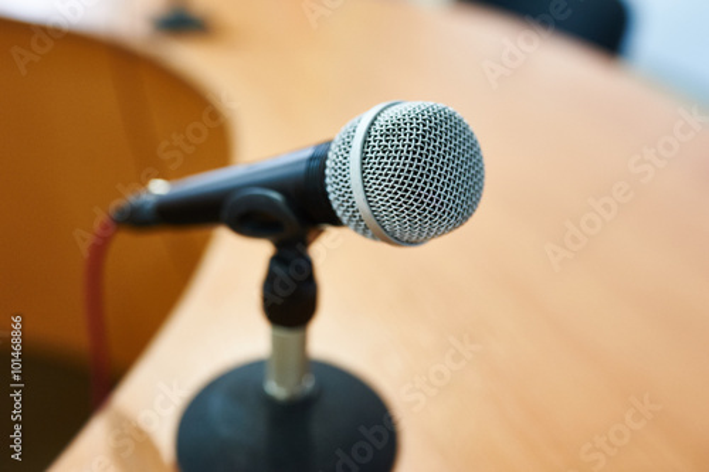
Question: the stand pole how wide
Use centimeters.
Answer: 1.9

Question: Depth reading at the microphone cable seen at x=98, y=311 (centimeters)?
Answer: 56.3

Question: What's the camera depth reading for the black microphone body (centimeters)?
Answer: 41.4

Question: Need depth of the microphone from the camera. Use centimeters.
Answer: 36.8

